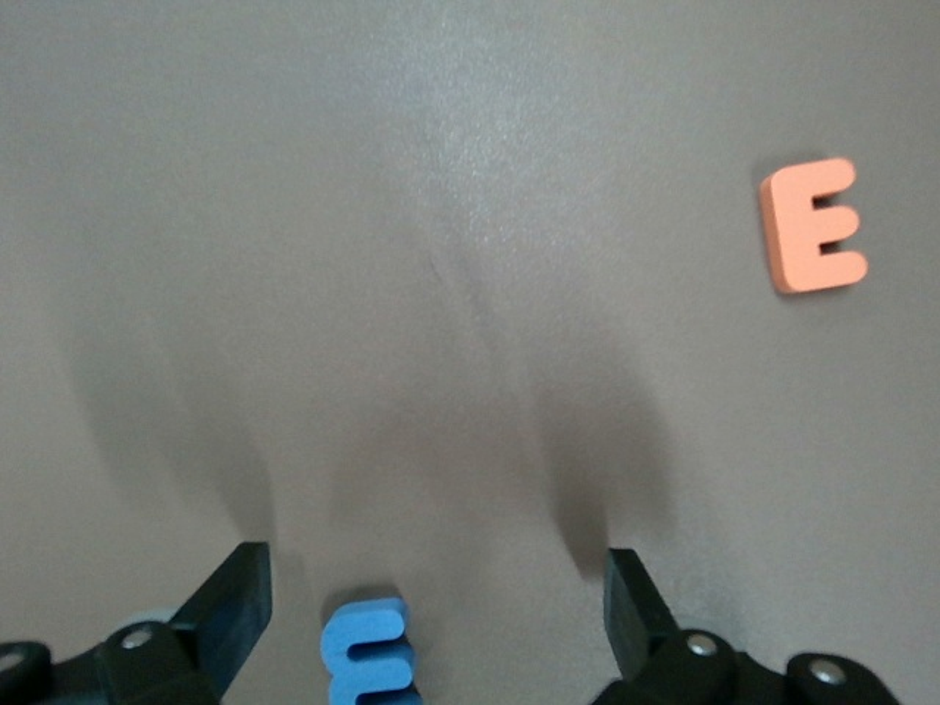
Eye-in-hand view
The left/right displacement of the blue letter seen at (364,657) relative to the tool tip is 20 mm left.
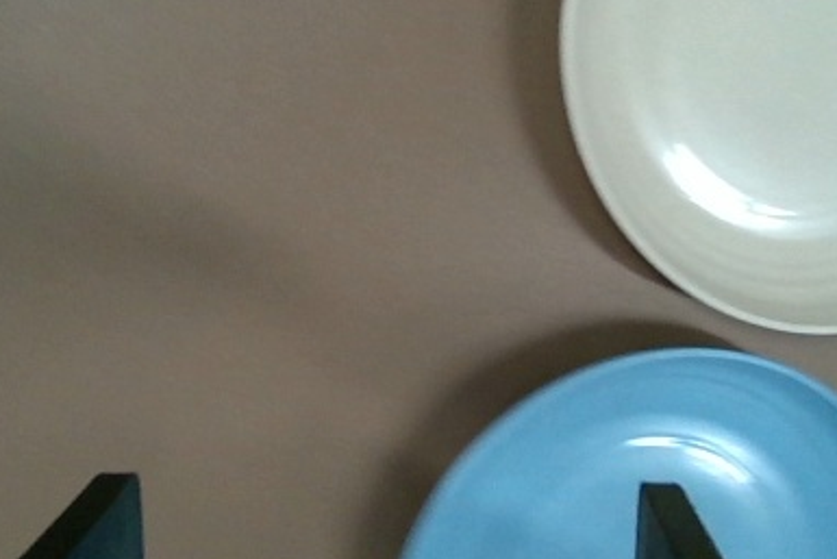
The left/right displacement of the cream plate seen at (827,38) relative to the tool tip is 153 mm right.
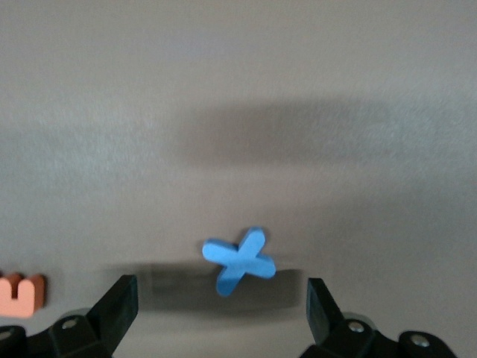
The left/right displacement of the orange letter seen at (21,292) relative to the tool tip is 101 mm left.
